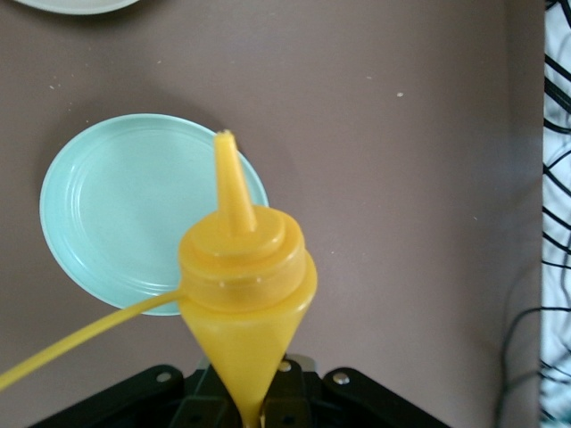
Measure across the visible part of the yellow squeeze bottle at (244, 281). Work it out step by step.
Real size ≈ 3.9 cm
Endpoints: (179, 260), (310, 303)
Size in pixels = sqrt((310 - 179)^2 + (303 - 260)^2) = 138 px
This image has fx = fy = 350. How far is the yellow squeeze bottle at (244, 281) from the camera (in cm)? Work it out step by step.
Distance from the camera = focal length * real size / size in pixels = 350 * 3.9 / 138 = 9.9 cm
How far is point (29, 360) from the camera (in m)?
0.369
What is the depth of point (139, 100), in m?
0.293
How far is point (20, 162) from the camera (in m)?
0.297
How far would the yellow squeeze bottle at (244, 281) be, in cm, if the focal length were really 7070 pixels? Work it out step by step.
Distance from the camera = focal length * real size / size in pixels = 7070 * 3.9 / 138 = 199.8 cm
